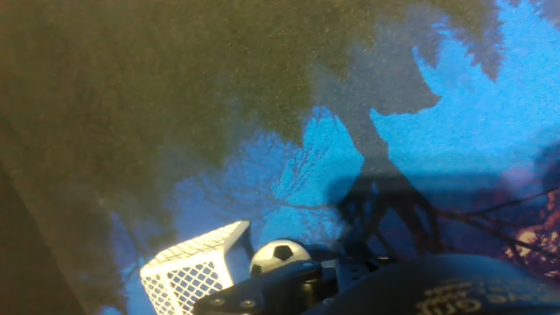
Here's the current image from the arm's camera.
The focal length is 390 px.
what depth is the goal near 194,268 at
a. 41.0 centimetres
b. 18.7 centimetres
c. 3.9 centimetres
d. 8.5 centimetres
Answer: b. 18.7 centimetres
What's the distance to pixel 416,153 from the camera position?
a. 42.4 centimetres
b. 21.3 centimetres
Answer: b. 21.3 centimetres
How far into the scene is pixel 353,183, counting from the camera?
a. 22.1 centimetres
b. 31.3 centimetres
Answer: a. 22.1 centimetres
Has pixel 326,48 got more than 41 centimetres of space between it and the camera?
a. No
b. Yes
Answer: a. No
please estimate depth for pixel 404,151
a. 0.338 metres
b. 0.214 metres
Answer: b. 0.214 metres
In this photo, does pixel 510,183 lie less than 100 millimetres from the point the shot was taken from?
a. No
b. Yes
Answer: a. No
